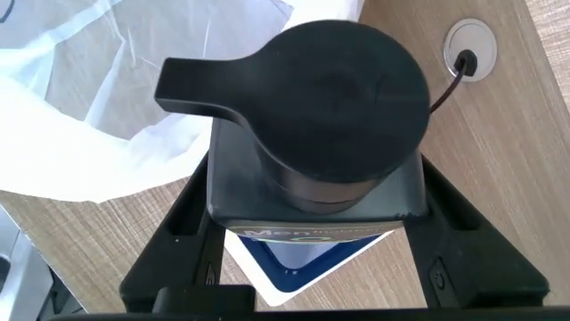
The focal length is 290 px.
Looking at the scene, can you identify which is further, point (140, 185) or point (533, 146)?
point (533, 146)

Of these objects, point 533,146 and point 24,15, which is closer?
point 24,15

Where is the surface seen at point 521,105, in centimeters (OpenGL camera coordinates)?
(24.2, 5.4, -29.2)

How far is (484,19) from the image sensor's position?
10.96 inches

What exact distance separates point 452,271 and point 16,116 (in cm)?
21.1

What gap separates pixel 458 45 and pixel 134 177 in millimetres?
299

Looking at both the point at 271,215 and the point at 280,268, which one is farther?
the point at 280,268

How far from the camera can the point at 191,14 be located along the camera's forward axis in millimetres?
219

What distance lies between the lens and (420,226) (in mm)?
92

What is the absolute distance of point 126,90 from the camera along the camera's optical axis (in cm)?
21.3

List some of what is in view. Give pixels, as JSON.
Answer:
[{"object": "black-capped container", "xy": [317, 106]}]

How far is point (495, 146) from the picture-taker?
289 millimetres

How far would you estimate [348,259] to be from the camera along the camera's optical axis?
19.2cm

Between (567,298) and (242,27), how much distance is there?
44.4cm

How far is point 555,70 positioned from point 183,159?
36.7cm

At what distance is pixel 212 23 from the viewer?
0.222 metres

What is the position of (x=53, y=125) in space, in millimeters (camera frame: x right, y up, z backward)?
(-136, 20, -171)

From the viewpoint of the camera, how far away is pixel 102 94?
0.690ft
